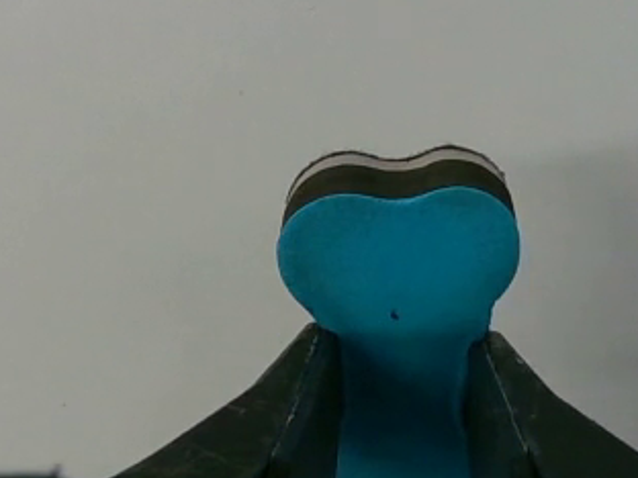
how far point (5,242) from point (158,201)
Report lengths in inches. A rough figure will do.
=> approx 4 in
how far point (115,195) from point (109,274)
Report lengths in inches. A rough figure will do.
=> approx 2 in
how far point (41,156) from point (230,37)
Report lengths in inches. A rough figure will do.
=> approx 5 in
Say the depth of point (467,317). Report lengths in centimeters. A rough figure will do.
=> It's about 13 cm away.
